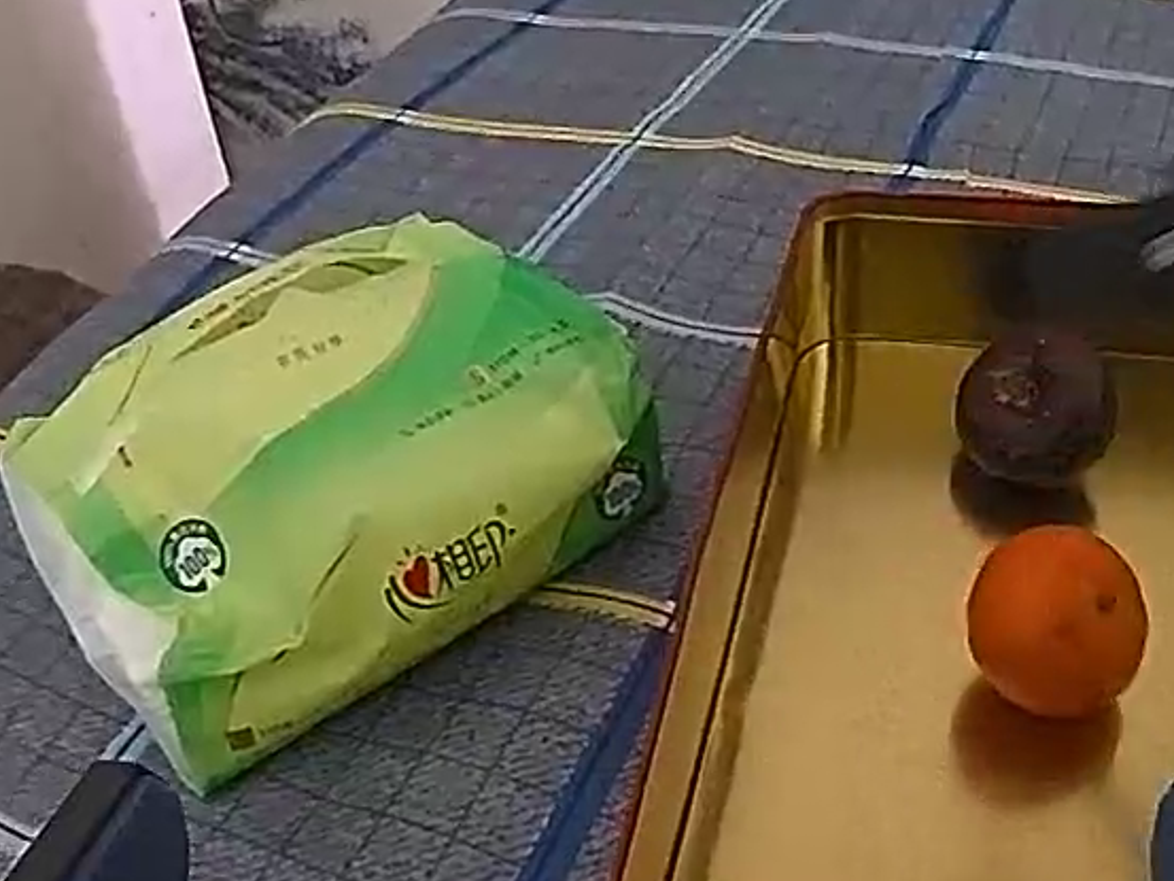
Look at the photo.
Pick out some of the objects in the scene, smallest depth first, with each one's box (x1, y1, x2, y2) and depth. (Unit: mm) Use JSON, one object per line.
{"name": "orange fruit", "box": [966, 524, 1149, 720], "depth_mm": 248}
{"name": "green tissue pack", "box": [0, 217, 664, 792], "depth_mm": 260}

